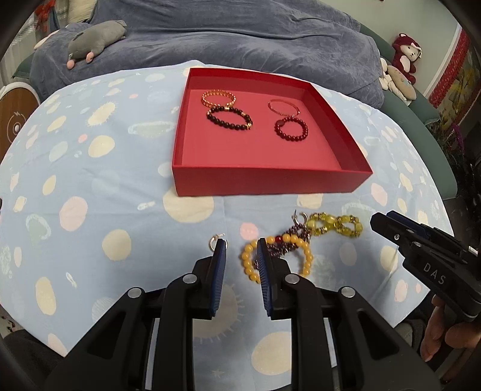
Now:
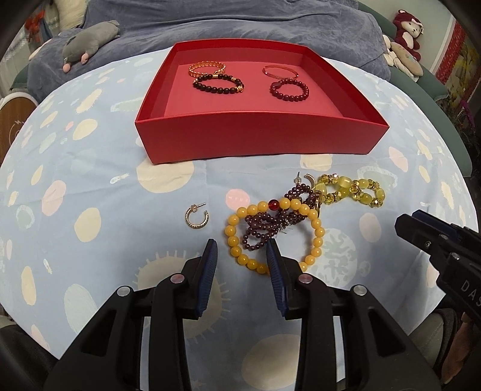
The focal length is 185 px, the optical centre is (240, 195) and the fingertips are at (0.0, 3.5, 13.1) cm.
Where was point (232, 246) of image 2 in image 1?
[246, 267]
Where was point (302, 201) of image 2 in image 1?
[298, 236]
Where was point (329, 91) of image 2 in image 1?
[325, 131]
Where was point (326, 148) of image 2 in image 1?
[318, 189]
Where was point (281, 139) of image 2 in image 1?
[284, 184]
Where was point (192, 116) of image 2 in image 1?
[217, 167]
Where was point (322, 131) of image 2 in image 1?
[317, 180]
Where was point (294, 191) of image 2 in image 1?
[293, 228]
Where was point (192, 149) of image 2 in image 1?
[213, 188]
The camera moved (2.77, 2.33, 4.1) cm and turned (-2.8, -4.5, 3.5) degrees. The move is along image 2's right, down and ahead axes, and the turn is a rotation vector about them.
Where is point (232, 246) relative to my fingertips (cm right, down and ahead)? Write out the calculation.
Match in image 1: (246, 267)
Lens distortion: small
With the camera's turn undone = (246, 267) rotated by (2.8, 4.5, -3.5) degrees = (264, 256)
Parallax in x = 264 - 232 = 32 px
Pixels from centre = 264 - 240 = 24 px
Depth = (focal length * move right - pixels from centre * move ahead) / parallax = (185 * 2.77 - 24 * 4.1) / 32 = (512.45 - 98.4) / 32 = 414.05 / 32 = 12.9 cm
Right of the camera = (x - centre x) * depth / focal length = (232 - 240) * 12.9 / 185 = -0.6 cm
Down from the camera = (y - centre y) * depth / focal length = (246 - 195) * 12.9 / 185 = 3.6 cm
From the fingertips = (right, down, depth) - fingertips = (-0.6, 3.6, 12.9) - (0.0, 3.5, 13.1) = (-0.6, 0.1, -0.2) cm
Is that point where the fingertips would close? yes
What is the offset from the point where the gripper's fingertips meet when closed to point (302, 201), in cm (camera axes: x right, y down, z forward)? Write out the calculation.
Match in image 1: (298, 236)
Lens distortion: small
With the camera's turn undone = (298, 236) rotated by (2.8, 4.5, -3.5) degrees = (316, 224)
Parallax in y = 224 - 201 = 23 px
Pixels from centre = 224 - 195 = 29 px
Depth = (focal length * move down - pixels from centre * move ahead) / parallax = (185 * 2.33 - 29 * 4.1) / 23 = (431.05 - 118.9) / 23 = 312.15 / 23 = 13.6 cm
Right of the camera: about 4.7 cm
Down from the camera: about 0.5 cm
From the fingertips = (right, down, depth) - fingertips = (4.7, 0.5, 13.6) - (0.0, 3.5, 13.1) = (4.7, -3.0, 0.5) cm
Is that point where the fingertips would close? no
